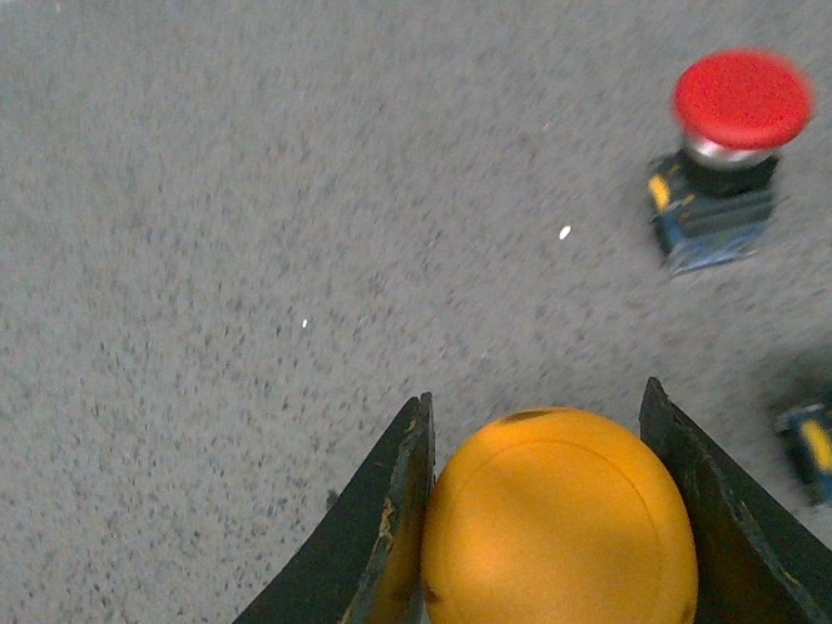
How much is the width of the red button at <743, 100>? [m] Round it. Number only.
0.04
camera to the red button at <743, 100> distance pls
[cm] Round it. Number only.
17
